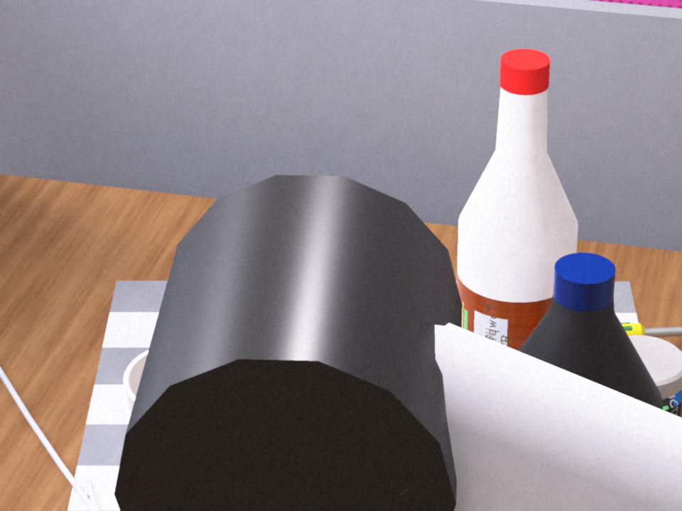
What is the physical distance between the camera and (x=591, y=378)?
985mm

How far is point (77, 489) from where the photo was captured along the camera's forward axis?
1336 millimetres

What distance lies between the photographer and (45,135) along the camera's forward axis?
1.796m

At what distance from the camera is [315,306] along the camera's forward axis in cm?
61.3

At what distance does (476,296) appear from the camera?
4.167 feet

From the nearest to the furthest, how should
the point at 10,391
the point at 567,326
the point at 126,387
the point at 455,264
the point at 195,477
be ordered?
1. the point at 195,477
2. the point at 567,326
3. the point at 126,387
4. the point at 10,391
5. the point at 455,264

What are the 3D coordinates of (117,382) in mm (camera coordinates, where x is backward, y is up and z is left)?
(-1451, -92, 162)

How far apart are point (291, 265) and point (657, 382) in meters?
0.656

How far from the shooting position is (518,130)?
122.3cm

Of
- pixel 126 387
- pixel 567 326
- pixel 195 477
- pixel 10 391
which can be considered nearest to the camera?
pixel 195 477

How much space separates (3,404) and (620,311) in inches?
18.50

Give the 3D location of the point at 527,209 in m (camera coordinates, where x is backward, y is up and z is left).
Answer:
(-1.237, 0.029, -0.116)

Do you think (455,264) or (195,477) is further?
(455,264)

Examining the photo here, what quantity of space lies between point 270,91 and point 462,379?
1.106 meters

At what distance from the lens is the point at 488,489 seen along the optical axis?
62.1 cm

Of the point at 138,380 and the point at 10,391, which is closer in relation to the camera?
the point at 138,380

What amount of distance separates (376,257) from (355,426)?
73mm

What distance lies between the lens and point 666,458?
63.0cm

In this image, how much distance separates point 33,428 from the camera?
4.584 feet

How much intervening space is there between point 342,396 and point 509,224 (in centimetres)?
65.7

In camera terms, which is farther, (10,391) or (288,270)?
(10,391)

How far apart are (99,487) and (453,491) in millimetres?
764

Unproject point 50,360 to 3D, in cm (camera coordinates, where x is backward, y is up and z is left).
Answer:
(-147.8, -7.8, 21.5)
